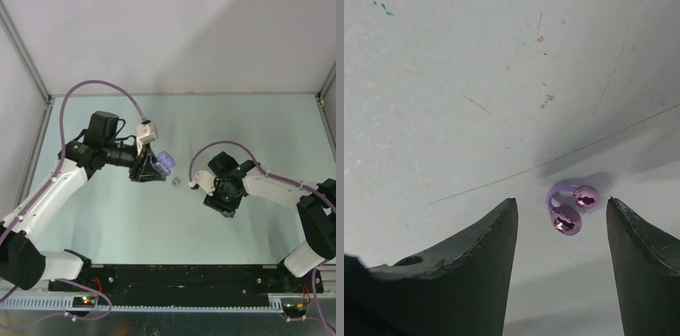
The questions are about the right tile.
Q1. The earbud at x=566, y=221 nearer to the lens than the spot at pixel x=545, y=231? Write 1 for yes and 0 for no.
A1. 1

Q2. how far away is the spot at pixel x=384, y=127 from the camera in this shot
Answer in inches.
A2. 6.0

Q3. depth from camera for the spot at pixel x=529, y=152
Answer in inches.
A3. 5.9

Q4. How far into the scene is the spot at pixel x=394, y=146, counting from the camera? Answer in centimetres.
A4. 15.8

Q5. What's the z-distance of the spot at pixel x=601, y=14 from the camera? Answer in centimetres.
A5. 10.9

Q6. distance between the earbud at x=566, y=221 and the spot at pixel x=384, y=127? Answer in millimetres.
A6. 100

